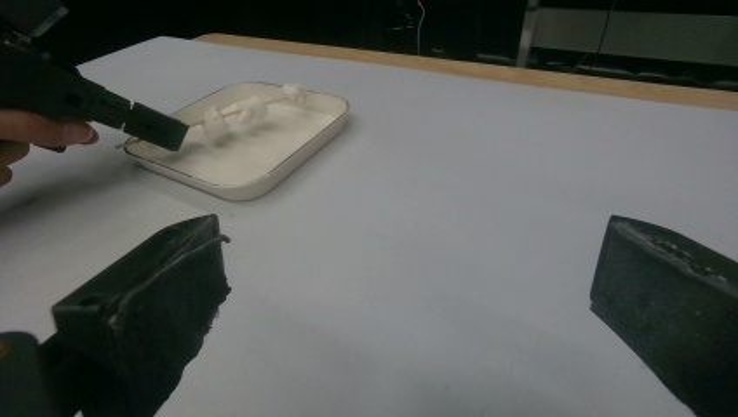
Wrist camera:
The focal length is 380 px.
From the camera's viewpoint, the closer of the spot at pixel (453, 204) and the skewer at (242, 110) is the spot at pixel (453, 204).
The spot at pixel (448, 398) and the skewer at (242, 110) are 30.1 cm apart.
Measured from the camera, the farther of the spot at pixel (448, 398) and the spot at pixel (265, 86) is the spot at pixel (265, 86).
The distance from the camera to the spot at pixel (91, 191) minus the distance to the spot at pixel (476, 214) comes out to 5.0 cm.
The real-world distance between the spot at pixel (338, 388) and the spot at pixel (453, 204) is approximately 13.7 cm.
